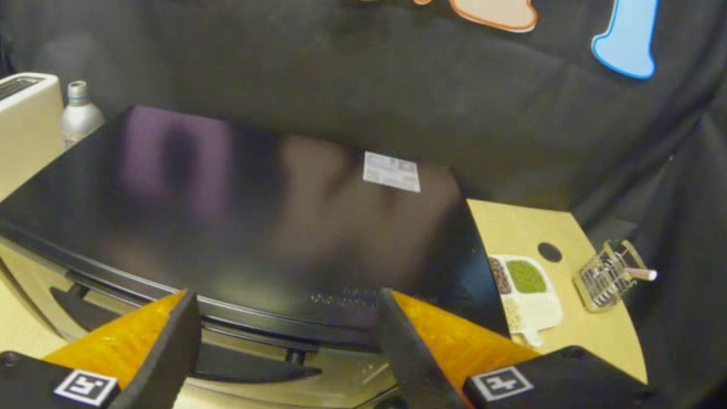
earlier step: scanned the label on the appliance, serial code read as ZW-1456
Operator: What's nearer the camera in this picture, the surface at (512, 161) or the surface at (65, 209)? Answer in a sentence.
Robot: That's the surface at (65, 209).
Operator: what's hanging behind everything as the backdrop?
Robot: a dark cloth
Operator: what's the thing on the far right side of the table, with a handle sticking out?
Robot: a small wire basket
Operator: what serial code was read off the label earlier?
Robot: ZW-1456
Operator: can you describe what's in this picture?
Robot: a two-fingered gripper with orange pads reaches toward a big appliance with a shiny black top, with a bottle on the left and a divided white tray and a wire basket on the right.
Operator: Next: the surface at (62, 323) or the surface at (483, 342), which is closer to the camera? Tell me briefly.
Robot: Going with the surface at (483, 342).
